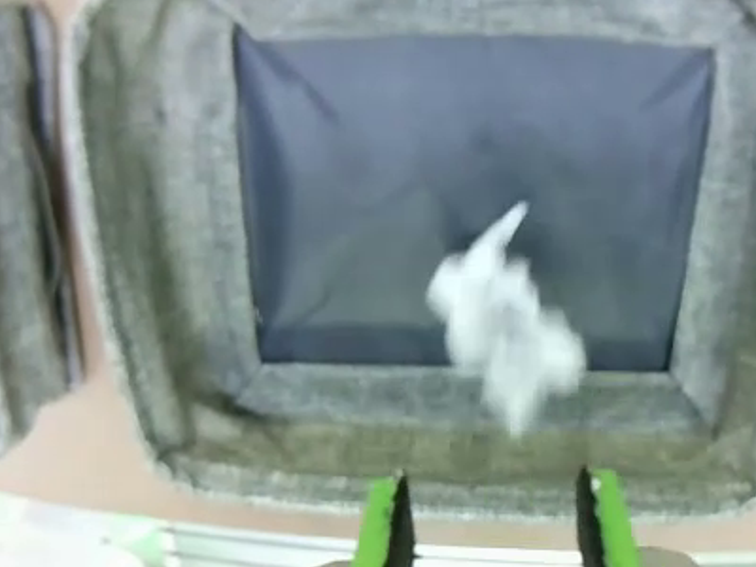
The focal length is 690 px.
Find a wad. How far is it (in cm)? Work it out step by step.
Position in the image: (503, 327)
Edge pixels: (447, 349), (550, 306)
Apparent size = √((550 − 447)² + (349 − 306)²) = 112 px
Real size ≈ 5.3 cm
Distance = focal length × real size ÷ apparent size = 690 × 5.3 ÷ 112 = 32.7 cm
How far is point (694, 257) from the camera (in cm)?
30.5
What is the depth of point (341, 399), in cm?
34.4
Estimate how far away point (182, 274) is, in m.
0.31
